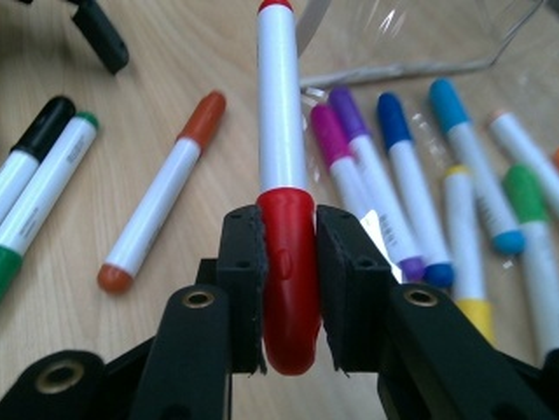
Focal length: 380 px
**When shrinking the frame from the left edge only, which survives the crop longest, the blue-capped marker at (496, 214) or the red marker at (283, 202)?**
The blue-capped marker.

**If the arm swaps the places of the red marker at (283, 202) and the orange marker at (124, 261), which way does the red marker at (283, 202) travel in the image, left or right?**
Left.

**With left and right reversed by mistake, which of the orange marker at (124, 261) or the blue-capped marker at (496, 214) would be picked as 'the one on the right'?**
The orange marker.

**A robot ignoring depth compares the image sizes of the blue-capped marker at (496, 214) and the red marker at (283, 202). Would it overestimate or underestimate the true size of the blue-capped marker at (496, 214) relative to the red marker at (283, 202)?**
Underestimate.

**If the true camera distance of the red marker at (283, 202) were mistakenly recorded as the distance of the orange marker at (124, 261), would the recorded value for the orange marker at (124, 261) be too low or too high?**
Too low.

